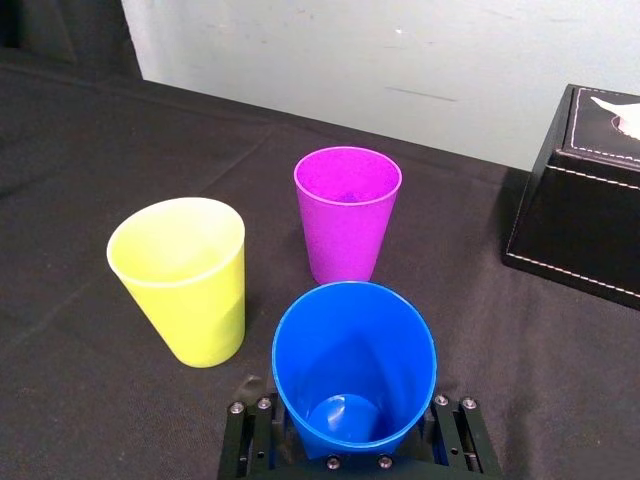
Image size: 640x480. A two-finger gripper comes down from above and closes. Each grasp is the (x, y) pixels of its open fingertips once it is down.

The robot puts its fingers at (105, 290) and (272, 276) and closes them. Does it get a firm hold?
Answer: Yes

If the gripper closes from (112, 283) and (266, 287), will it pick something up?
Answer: Yes

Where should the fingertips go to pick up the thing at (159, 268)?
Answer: [[104, 307], [268, 256]]

